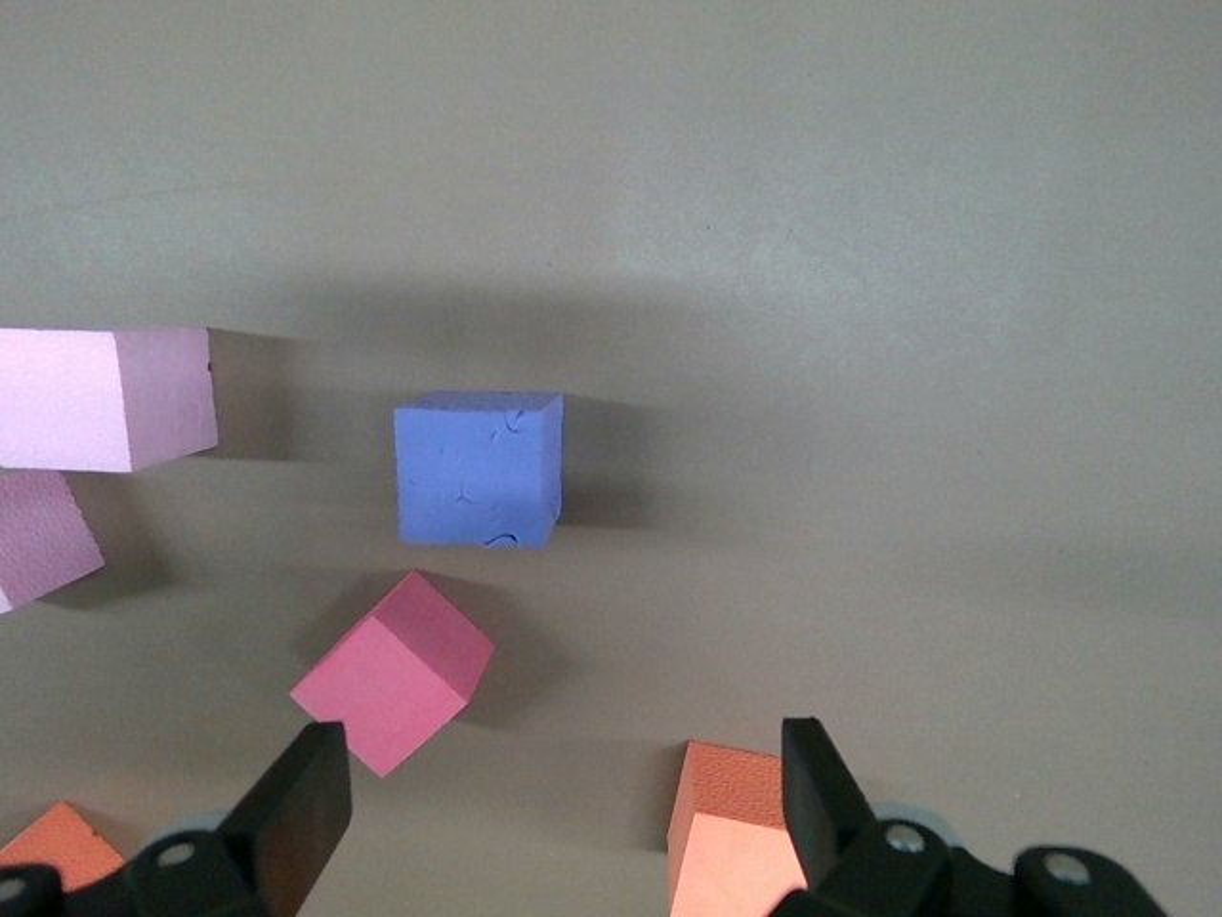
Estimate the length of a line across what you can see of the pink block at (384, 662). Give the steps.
Physical size ≈ 5.9 cm
Edges: (351, 629), (444, 723)
Apparent size = √((444 − 351)² + (723 − 629)²) = 132 px
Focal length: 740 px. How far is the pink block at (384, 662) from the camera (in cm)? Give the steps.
Distance from the camera = focal length × physical size ÷ apparent size = 740 × 5.9 ÷ 132 = 33.1 cm
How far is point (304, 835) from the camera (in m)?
0.127
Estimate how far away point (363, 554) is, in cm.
38.2
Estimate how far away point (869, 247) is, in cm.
33.5
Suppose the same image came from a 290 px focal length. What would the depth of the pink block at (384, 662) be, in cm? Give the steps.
Distance from the camera = focal length × physical size ÷ apparent size = 290 × 5.9 ÷ 132 = 13.0 cm
